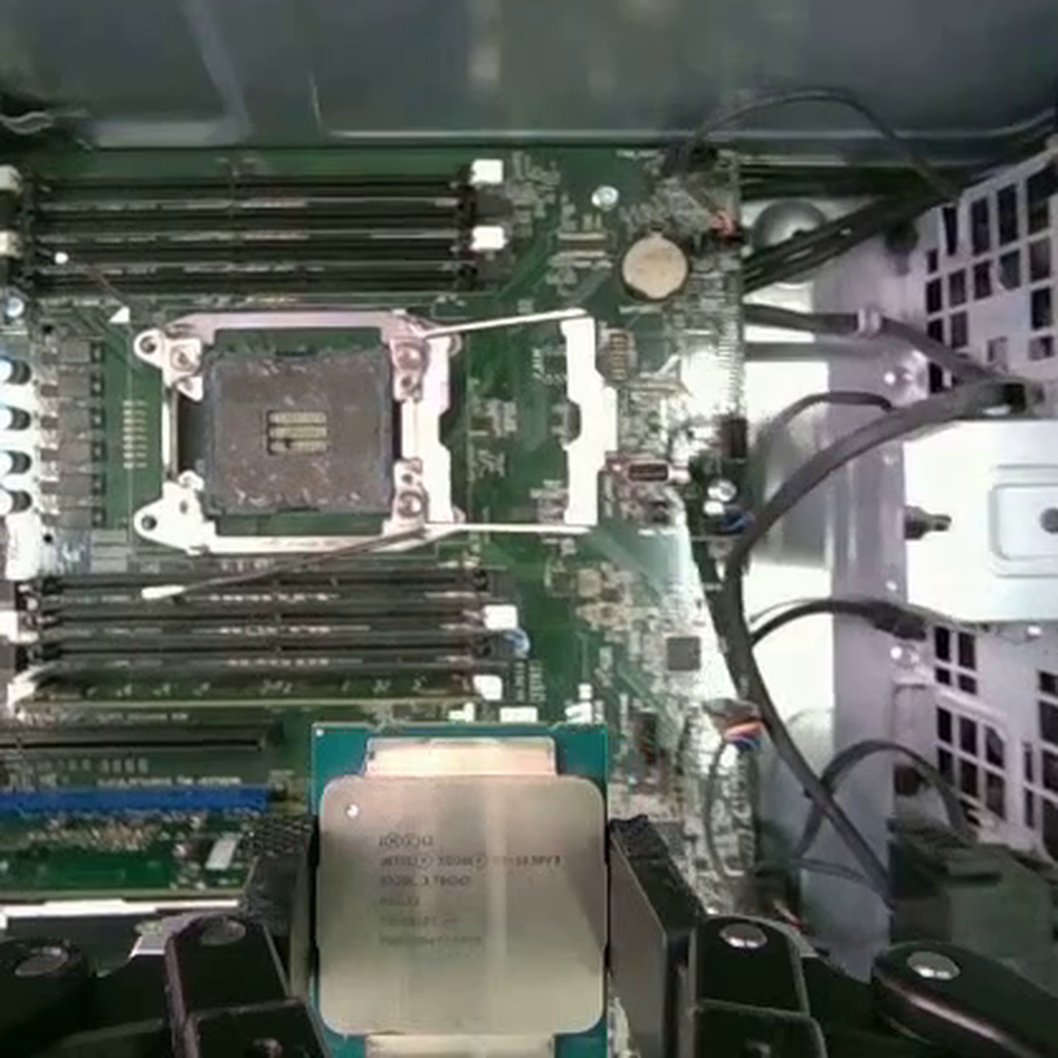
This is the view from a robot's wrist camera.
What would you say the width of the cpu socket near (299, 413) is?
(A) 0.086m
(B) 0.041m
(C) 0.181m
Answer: A
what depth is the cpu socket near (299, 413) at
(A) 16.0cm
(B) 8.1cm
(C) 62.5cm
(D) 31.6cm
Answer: D
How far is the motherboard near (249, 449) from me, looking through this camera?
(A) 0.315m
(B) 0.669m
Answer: A
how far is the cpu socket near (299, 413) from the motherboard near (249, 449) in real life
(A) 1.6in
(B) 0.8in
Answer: B
